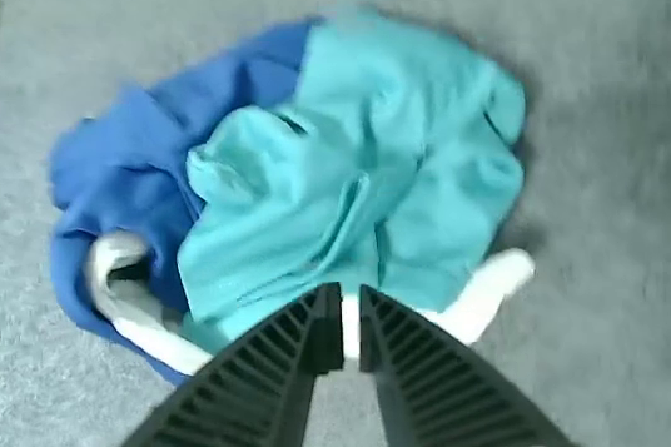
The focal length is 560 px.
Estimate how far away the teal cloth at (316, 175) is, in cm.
28.0
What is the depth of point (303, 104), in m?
0.285
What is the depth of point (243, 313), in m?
0.258
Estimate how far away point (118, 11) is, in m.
0.413
